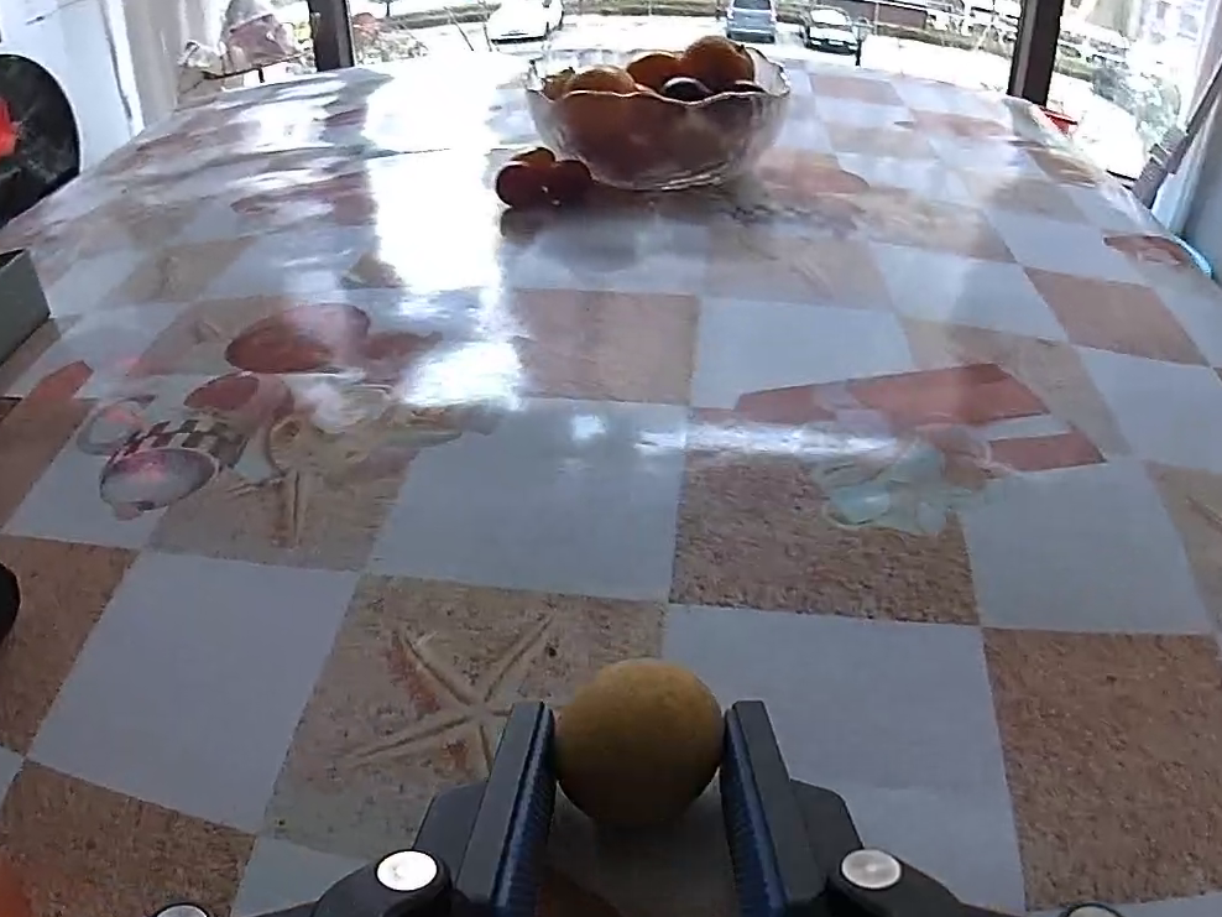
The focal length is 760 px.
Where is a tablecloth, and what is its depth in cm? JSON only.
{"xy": [777, 387], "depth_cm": 20.4}
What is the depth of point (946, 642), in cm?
14.4
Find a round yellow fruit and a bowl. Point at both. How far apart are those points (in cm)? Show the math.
Round yellow fruit: pixel (641, 740), depth ≈ 10.6 cm
Bowl: pixel (659, 121), depth ≈ 28.4 cm
Difference in the image plane ≈ 20.4 cm
Depth difference = 28.4 − 10.6 = 17.8 cm
Distance = √(difference in the image plane² + depth difference²) = √(20.4² + 17.8²) = 27.1 cm
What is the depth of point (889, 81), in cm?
49.7
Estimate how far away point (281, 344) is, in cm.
22.7
